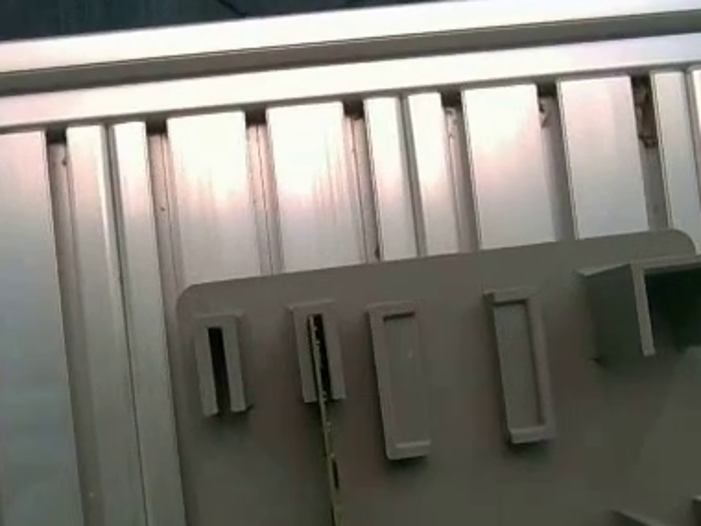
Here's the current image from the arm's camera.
The estimated depth of the grey fixture plate at x=467, y=514 from the camera is 27.8 centimeters.
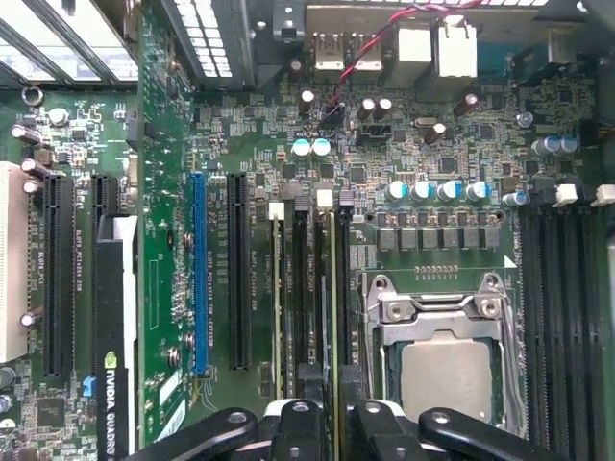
The estimated depth of the silver processor socket at x=447, y=376 from the camera is 17.7 centimeters.
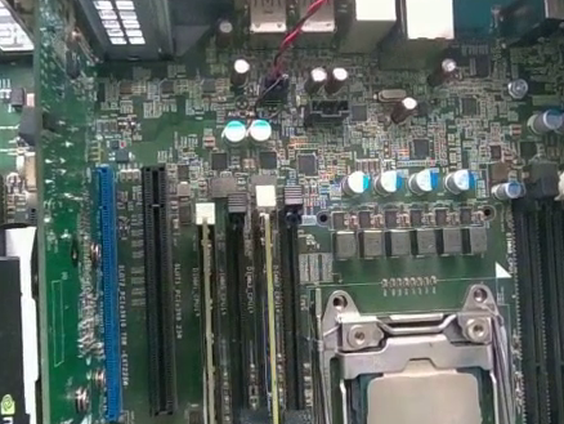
The estimated depth of the socket at x=425, y=404 from the camera is 19.0 centimeters.
